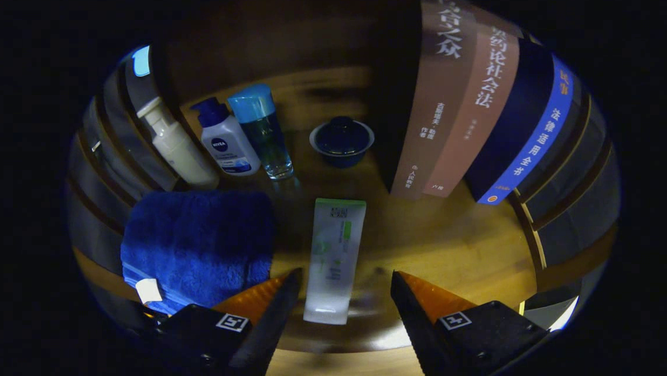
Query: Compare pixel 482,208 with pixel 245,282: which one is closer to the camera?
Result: Pixel 245,282.
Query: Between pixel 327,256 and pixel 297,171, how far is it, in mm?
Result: 103 millimeters.
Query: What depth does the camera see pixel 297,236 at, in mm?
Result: 149 millimeters.
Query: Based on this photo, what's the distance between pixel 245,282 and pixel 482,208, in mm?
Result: 222 millimeters.
